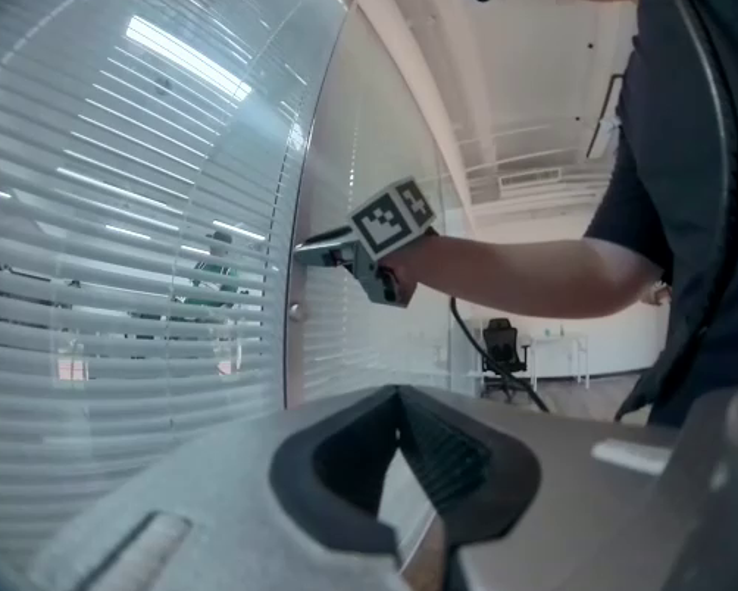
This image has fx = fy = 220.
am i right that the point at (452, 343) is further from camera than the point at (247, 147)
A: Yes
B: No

A: Yes

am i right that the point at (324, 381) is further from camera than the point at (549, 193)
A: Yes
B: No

B: No

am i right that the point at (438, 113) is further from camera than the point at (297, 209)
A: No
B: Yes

B: Yes

